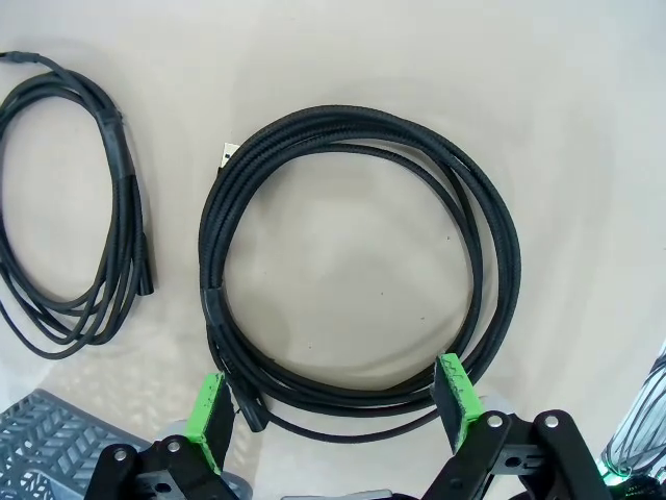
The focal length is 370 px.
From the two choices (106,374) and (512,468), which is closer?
(512,468)

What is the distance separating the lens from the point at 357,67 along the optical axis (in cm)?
16.6

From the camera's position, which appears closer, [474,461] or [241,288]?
[474,461]

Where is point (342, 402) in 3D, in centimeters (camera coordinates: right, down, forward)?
(0.2, 7.6, 20.6)

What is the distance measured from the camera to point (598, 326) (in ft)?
0.68

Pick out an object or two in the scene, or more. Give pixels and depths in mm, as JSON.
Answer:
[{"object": "big coil", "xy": [479, 271], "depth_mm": 186}, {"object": "thinner coil", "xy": [120, 240], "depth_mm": 167}]

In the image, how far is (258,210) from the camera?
18.6 cm

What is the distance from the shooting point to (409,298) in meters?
0.20

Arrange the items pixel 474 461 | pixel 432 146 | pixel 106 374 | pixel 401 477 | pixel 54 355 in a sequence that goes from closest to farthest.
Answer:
pixel 474 461, pixel 432 146, pixel 54 355, pixel 106 374, pixel 401 477

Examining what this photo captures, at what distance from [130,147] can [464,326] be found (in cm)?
20.9

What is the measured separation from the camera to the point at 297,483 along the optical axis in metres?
0.24

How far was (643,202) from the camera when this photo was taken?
0.18 meters

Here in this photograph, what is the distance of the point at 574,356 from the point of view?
21.2 cm

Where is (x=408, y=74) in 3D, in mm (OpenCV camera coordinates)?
(34, -96, 167)

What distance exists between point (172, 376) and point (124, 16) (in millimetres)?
220

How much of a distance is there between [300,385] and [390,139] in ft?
0.46

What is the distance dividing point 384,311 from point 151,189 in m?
0.14

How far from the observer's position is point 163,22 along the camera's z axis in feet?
0.51
